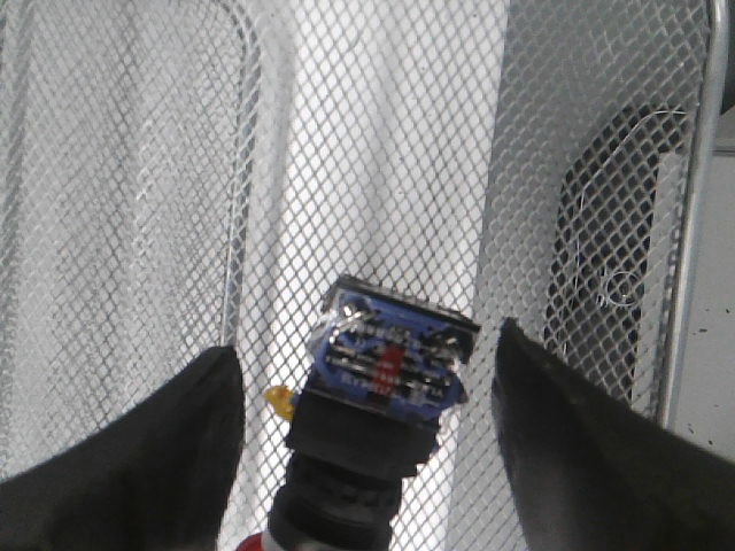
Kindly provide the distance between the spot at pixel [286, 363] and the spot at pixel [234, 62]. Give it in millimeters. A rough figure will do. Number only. 134
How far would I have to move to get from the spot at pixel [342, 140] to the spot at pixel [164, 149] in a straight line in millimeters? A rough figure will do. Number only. 78
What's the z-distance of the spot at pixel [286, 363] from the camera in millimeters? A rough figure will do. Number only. 253
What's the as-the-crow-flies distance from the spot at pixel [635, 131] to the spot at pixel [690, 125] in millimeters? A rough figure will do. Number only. 18
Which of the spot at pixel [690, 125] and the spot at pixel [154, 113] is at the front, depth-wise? spot at pixel [690, 125]
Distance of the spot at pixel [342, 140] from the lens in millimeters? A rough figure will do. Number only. 243
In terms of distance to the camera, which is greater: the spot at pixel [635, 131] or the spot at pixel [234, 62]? spot at pixel [234, 62]
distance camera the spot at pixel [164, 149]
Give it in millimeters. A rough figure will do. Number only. 246
